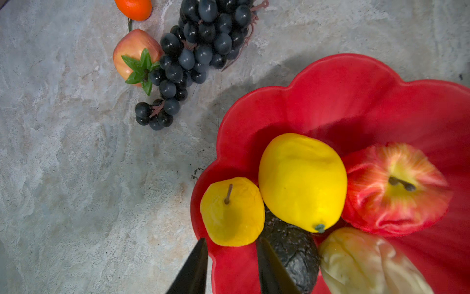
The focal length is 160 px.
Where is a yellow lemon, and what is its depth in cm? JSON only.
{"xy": [302, 180], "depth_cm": 11.4}
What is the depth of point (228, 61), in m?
0.208
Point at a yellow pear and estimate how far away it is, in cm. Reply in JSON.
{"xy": [232, 213], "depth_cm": 12.3}
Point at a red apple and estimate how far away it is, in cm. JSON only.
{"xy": [394, 188], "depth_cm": 11.0}
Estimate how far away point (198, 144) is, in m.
0.213
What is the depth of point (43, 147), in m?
0.265
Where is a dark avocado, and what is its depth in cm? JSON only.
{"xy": [293, 251], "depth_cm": 13.5}
